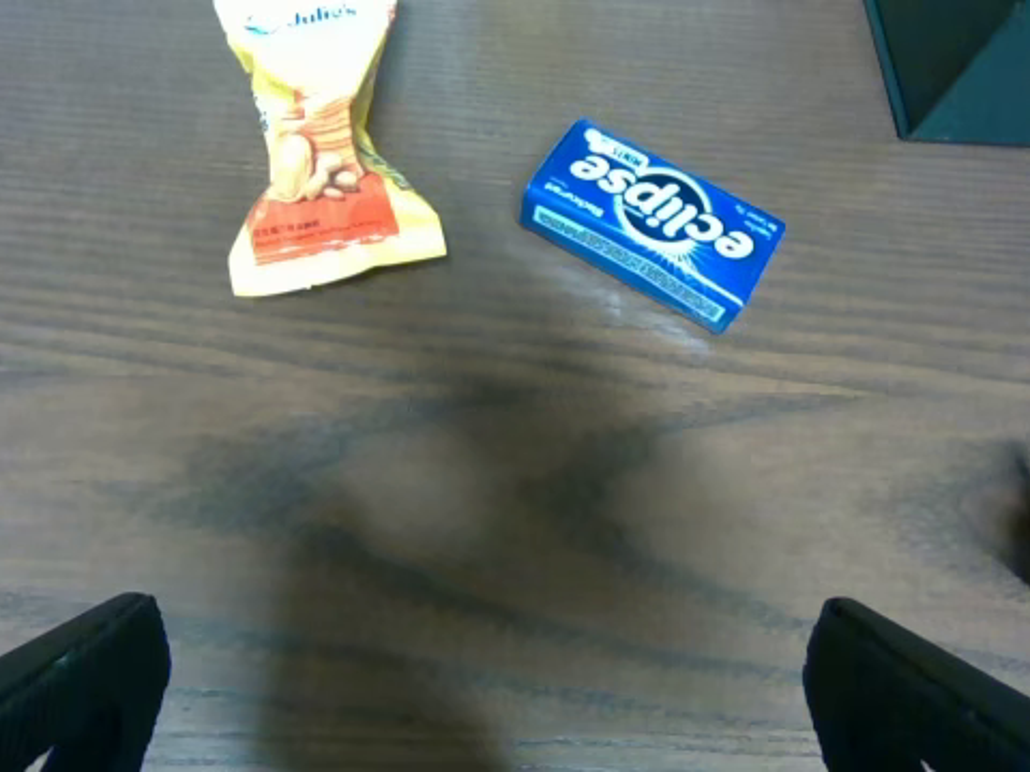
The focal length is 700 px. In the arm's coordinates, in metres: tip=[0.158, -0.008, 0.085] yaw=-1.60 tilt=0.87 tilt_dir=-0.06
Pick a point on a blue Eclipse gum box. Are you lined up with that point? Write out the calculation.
Blue Eclipse gum box: pixel (627, 211)
Spot straight below the gripper: (459, 660)
Error right in the picture ≈ 0.048 m
Error up in the picture ≈ 0.129 m
Picture right, in the arm's axes = (cos(yaw), sin(yaw)) = (cos(-1.60), sin(-1.60)) = (-0.029, -1.000)
Picture up, in the arm's axes = (-sin(yaw), cos(yaw)) = (1.000, -0.029)
Move = error right · picture right + error up · picture up = 0.048 · (-0.029, -1.000) + 0.129 · (1.000, -0.029) = (0.128, -0.052) m
New position = tip + move = (0.158, -0.008) + (0.128, -0.052) = (0.286, -0.060) m
Distance to move = √(0.128² + (-0.052)²) = 0.138 m
Lined up (within 0.02 m)? 0.138 ≥ 0.02, so no
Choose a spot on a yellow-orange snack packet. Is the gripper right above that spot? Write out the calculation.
Yellow-orange snack packet: pixel (340, 221)
Spot straight below the gripper: (459, 660)
Error right in the picture ≈ -0.040 m
Error up in the picture ≈ 0.122 m
Picture right, in the arm's axes = (cos(yaw), sin(yaw)) = (cos(-1.60), sin(-1.60)) = (-0.029, -1.000)
Picture up, in the arm's axes = (-sin(yaw), cos(yaw)) = (1.000, -0.029)
Move = error right · picture right + error up · picture up = -0.040 · (-0.029, -1.000) + 0.122 · (1.000, -0.029) = (0.123, 0.036) m
New position = tip + move = (0.158, -0.008) + (0.123, 0.036) = (0.281, 0.028) m
Distance to move = √(0.123² + 0.036²) = 0.128 m
Lined up (within 0.02 m)? 0.128 ≥ 0.02, so no
